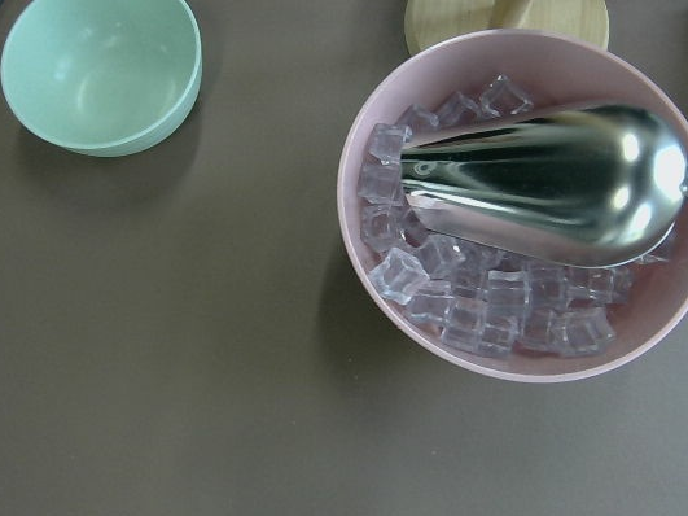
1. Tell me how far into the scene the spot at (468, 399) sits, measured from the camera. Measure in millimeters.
390 millimeters
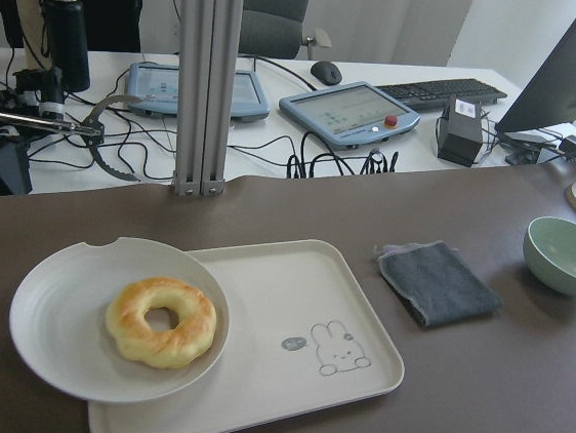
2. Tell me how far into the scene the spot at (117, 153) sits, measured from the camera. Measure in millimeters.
885 millimeters
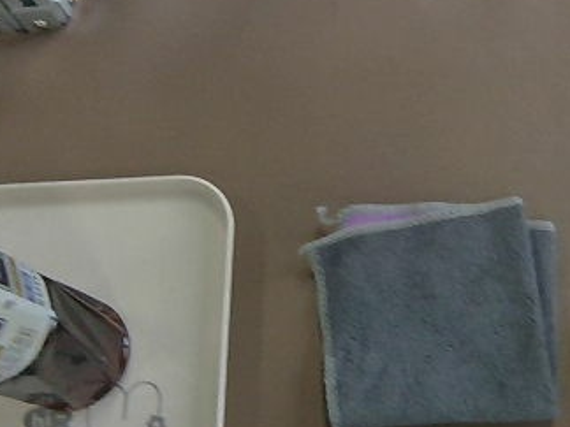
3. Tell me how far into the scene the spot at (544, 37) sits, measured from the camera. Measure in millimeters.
505 millimeters
